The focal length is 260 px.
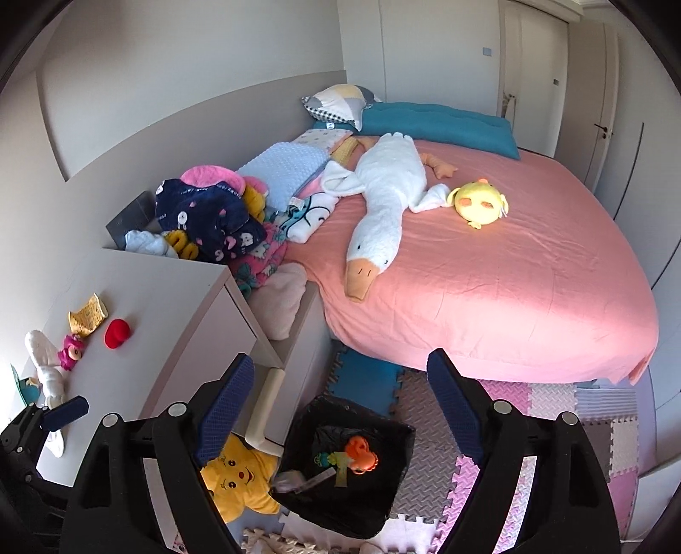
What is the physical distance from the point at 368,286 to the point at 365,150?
98.1cm

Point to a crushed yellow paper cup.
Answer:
(87, 317)

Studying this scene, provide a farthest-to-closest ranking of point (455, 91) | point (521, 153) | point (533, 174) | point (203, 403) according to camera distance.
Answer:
1. point (455, 91)
2. point (521, 153)
3. point (533, 174)
4. point (203, 403)

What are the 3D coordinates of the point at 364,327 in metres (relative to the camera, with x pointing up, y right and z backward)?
(-0.128, 0.077, -0.811)

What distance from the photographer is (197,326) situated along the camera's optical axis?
303 millimetres

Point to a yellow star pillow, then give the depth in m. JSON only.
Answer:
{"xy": [240, 477], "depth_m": 0.648}

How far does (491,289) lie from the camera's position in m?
0.641

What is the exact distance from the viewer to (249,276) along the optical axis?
0.636 metres

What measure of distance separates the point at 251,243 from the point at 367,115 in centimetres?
135.8

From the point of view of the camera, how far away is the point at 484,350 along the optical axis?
0.728 metres

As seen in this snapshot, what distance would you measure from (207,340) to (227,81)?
3.407ft

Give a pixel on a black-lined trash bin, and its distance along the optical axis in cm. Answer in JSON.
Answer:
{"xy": [383, 507], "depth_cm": 51.4}

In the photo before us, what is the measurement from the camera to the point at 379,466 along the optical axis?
2.307 ft

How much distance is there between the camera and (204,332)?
320mm

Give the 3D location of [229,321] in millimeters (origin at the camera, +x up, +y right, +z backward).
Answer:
(-55, -171, -376)

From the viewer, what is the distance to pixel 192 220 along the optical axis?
533mm

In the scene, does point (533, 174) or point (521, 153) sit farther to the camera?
point (521, 153)

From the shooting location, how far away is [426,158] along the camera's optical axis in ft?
3.636

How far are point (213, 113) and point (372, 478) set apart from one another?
140.5 cm

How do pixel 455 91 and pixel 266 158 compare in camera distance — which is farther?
pixel 455 91
